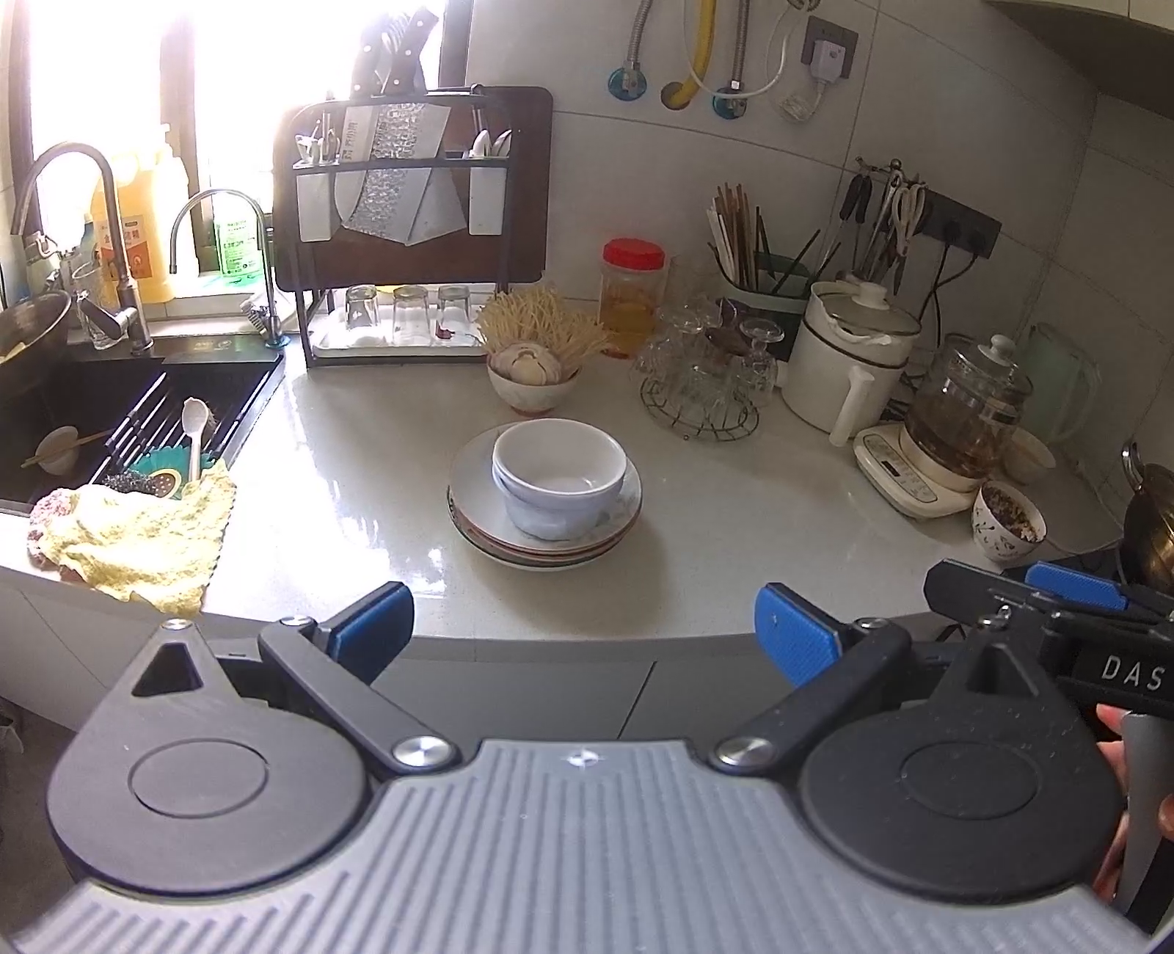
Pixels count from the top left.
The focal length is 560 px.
Tell me if the red-lidded jar would slide into a 14 centimetres opening without touching the sides.
yes

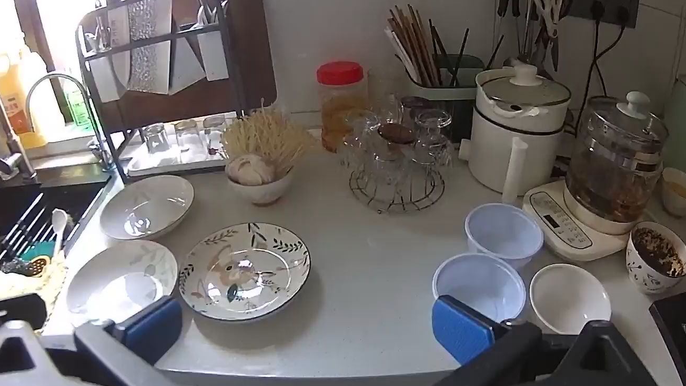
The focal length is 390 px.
Tell me if the leaf-patterned plate seen at x=241, y=273 would slide into a 30 centimetres opening without touching the sides.
yes

